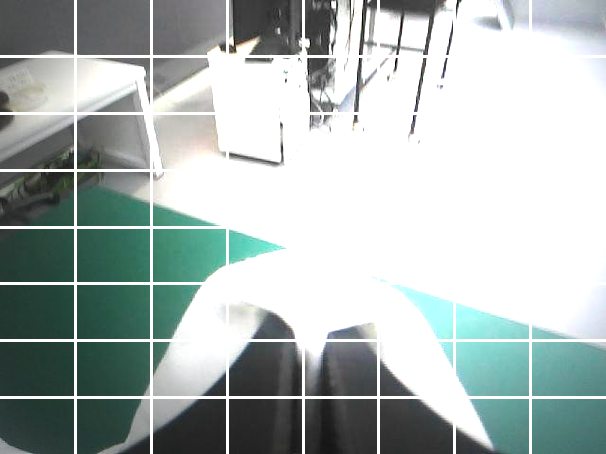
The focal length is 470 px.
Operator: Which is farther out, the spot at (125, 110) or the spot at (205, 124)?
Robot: spot at (205, 124)
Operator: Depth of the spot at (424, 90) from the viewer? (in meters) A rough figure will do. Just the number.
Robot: 3.3
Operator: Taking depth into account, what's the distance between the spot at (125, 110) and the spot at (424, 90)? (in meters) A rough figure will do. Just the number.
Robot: 2.0
